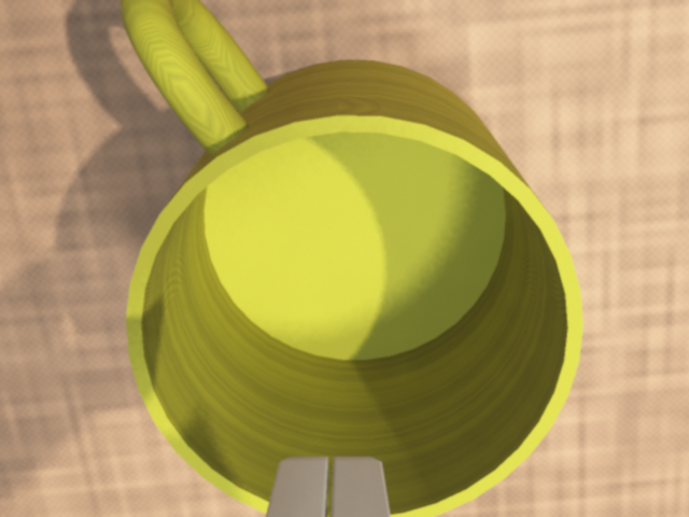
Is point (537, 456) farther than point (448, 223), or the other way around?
point (537, 456)

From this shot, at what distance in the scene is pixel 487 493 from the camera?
10.81 inches

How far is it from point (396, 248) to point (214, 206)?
0.053m

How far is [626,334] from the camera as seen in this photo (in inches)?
10.00

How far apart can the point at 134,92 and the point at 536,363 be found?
0.128 metres

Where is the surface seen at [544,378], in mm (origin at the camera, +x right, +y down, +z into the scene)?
(43, 26, 180)

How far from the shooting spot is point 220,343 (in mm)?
222

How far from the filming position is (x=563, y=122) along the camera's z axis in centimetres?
23.2

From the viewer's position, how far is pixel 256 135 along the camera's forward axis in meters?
0.155

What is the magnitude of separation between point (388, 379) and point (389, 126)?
104 millimetres

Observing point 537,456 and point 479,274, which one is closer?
point 479,274

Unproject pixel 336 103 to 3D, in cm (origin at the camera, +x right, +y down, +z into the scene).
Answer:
(-0.2, -3.0, 16.5)

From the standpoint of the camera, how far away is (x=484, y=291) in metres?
0.244

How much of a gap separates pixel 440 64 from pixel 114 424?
14.9cm

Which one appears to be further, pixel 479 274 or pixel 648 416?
pixel 648 416

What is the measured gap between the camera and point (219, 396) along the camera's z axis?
0.203 m

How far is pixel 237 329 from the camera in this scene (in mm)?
237
